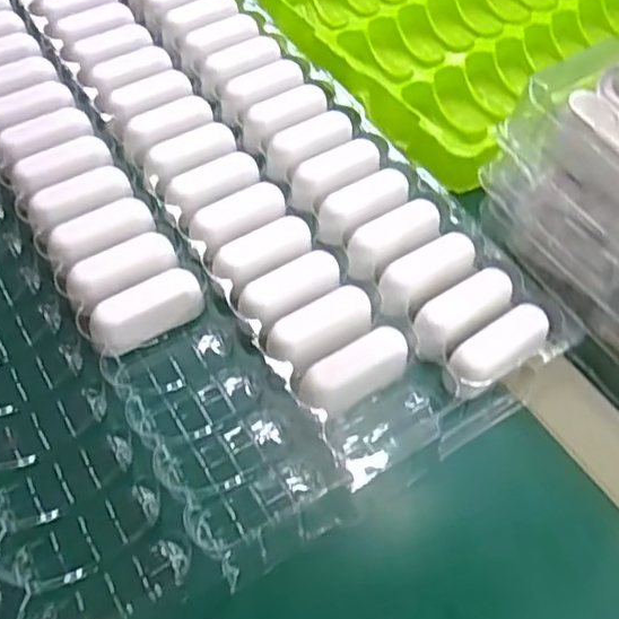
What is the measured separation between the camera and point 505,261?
1.313 ft

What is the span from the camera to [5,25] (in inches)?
19.38

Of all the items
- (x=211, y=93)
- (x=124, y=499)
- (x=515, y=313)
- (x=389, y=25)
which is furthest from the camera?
(x=389, y=25)

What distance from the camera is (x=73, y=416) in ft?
1.180

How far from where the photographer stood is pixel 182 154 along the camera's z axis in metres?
0.432

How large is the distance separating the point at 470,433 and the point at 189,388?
0.151 m

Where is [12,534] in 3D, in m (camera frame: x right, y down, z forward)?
(-0.138, 0.104, 0.322)

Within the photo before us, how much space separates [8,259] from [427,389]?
25.6 centimetres

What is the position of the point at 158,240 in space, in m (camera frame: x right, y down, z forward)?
(-0.087, -0.040, 0.395)

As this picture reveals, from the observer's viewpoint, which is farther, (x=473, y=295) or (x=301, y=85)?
(x=301, y=85)

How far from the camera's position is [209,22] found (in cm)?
50.4

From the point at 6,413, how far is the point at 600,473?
1.024ft

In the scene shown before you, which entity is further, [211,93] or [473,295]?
[211,93]

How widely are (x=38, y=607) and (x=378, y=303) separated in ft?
0.730

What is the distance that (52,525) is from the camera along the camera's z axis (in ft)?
1.075

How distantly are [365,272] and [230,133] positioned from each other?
136 millimetres

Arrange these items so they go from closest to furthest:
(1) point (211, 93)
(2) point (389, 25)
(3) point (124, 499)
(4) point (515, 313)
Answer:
(3) point (124, 499)
(4) point (515, 313)
(1) point (211, 93)
(2) point (389, 25)

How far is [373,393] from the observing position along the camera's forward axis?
371 mm

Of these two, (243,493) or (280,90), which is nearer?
(243,493)

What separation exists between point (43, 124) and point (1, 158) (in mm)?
35

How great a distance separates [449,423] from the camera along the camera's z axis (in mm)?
367

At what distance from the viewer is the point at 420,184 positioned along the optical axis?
16.99 inches

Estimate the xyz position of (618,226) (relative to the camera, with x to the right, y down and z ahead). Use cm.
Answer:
(16.5, -4.5, 37.0)
